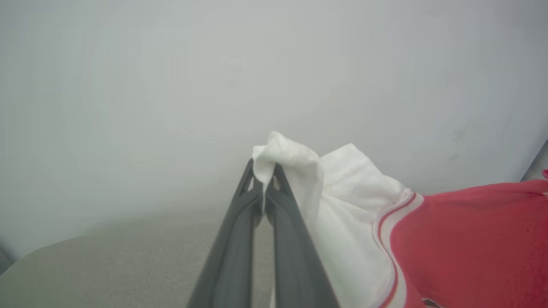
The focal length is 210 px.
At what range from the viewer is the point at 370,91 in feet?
1.779

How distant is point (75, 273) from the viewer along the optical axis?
0.299 meters

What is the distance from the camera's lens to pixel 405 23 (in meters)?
0.486

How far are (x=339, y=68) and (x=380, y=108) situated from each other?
170 millimetres

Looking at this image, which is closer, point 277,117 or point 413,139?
point 277,117

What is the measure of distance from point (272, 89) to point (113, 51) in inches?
13.42

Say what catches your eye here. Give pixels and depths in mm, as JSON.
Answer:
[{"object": "pale wall", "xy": [171, 85], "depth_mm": 465}]

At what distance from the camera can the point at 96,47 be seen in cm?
41.3

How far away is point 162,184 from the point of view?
568mm

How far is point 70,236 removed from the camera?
36.2 centimetres

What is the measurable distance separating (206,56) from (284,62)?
0.170 metres

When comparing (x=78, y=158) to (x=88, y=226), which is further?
(x=78, y=158)

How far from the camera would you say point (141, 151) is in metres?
0.522

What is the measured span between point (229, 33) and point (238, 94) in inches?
5.05

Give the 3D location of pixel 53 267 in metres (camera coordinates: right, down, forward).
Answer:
(-0.339, 0.188, 0.305)

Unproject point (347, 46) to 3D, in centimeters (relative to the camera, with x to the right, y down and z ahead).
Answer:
(17.7, -23.4, 48.7)

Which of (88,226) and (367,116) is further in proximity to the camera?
(367,116)

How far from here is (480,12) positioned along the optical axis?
500 mm
